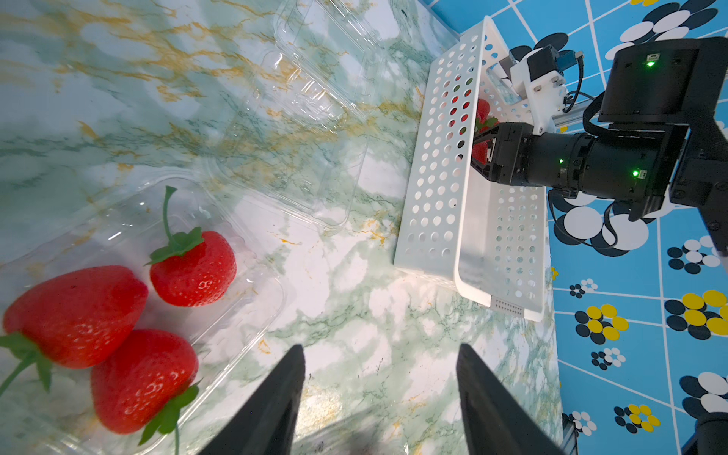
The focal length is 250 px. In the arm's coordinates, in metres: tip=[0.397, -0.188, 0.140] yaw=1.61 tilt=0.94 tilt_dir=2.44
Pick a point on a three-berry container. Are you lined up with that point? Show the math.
Three-berry container: at (259, 283)
Going straight down, the gripper lands at: (261, 311)
Offset right in the picture: about -0.003 m
Offset up in the picture: about 0.018 m
Picture right, in the arm's axes = (cos(yaw), sin(yaw)) = (cos(1.61), sin(1.61)) = (-0.039, 0.999)
Picture up, in the arm's axes = (-sin(yaw), cos(yaw)) = (-0.999, -0.039)
Move = offset right * picture right + offset up * picture up = -0.003 * (-0.039, 0.999) + 0.018 * (-0.999, -0.039) = (-0.018, -0.004) m
Target = tip + move = (0.397, -0.188) + (-0.018, -0.004) = (0.379, -0.192) m
Length of the move = sqrt((-0.018)^2 + (-0.004)^2) = 0.018 m
Lined up (within 0.02 m)? 0.018 < 0.02, so yes
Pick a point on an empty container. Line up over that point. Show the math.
Empty container: at (299, 157)
Going straight down, the gripper lands at: (261, 311)
Offset right in the picture: about 0.020 m
Offset up in the picture: about 0.114 m
Picture right, in the arm's axes = (cos(yaw), sin(yaw)) = (cos(1.61), sin(1.61)) = (-0.039, 0.999)
Picture up, in the arm's axes = (-sin(yaw), cos(yaw)) = (-0.999, -0.039)
Move = offset right * picture right + offset up * picture up = 0.020 * (-0.039, 0.999) + 0.114 * (-0.999, -0.039) = (-0.115, 0.016) m
Target = tip + move = (0.397, -0.188) + (-0.115, 0.016) = (0.282, -0.172) m
Length of the move = sqrt((-0.115)^2 + 0.016^2) = 0.116 m
Lined up already (within 0.02 m)? 0.116 >= 0.02, so no
